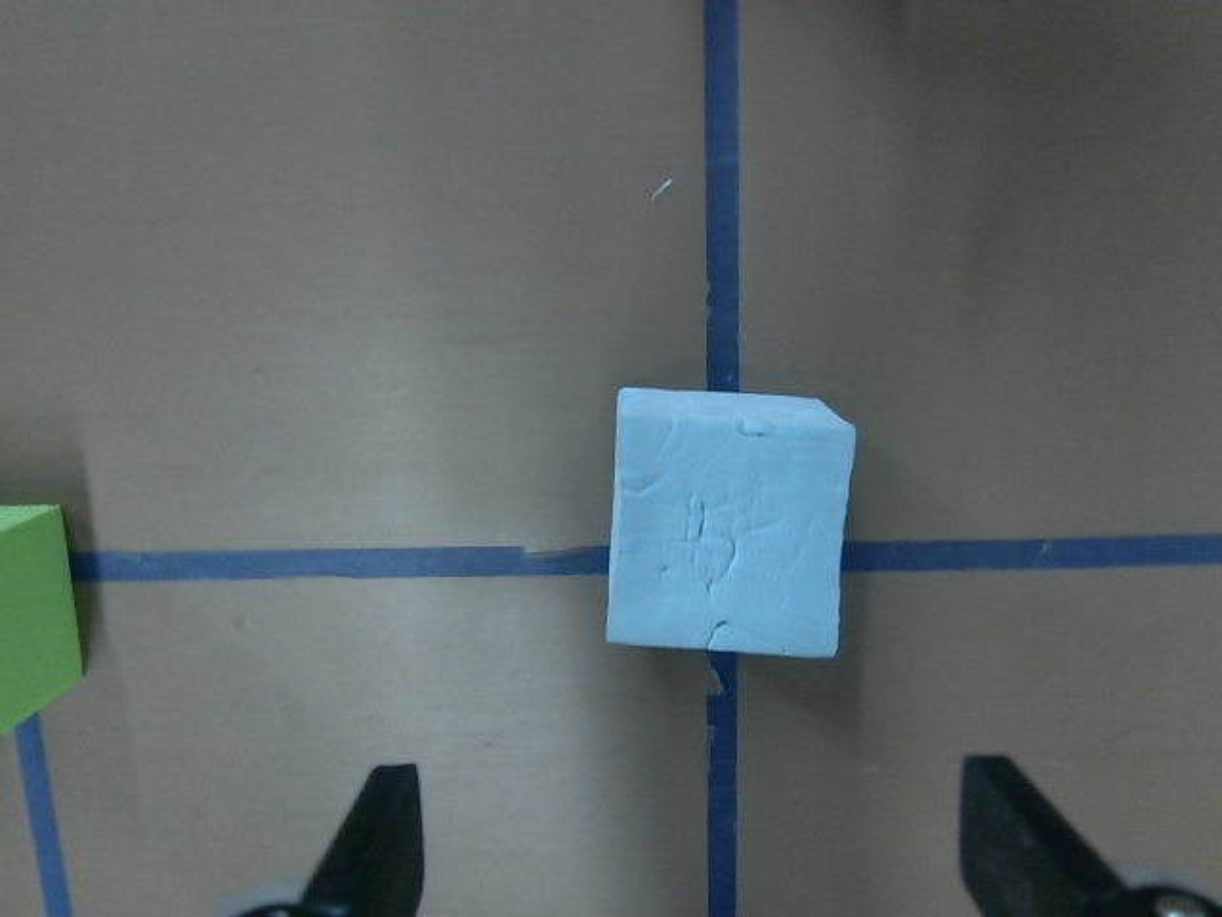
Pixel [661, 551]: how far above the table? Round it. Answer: approx. 6 cm
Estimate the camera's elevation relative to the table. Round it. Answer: approx. 27 cm
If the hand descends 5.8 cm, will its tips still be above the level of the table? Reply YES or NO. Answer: YES
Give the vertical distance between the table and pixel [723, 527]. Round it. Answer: approx. 6 cm
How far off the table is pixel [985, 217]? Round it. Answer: approx. 0 cm
